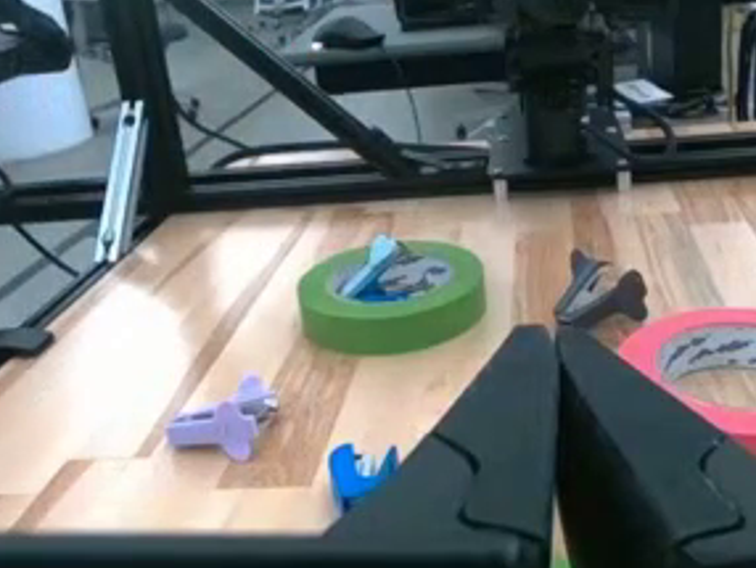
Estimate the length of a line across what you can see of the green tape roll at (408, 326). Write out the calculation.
Actual size ≈ 11.1 cm
Edges: (302, 312), (483, 286)
Size in pixels = √((483 − 302)² + (312 − 286)²) = 183 px
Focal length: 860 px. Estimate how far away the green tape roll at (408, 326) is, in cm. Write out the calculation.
Depth = focal length × actual size ÷ size in pixels = 860 × 11.1 ÷ 183 = 52.2 cm
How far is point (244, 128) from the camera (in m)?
4.03
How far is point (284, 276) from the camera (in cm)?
62.7
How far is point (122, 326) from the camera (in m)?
0.57
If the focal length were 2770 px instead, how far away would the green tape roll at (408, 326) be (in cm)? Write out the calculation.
Depth = focal length × actual size ÷ size in pixels = 2770 × 11.1 ÷ 183 = 168.0 cm
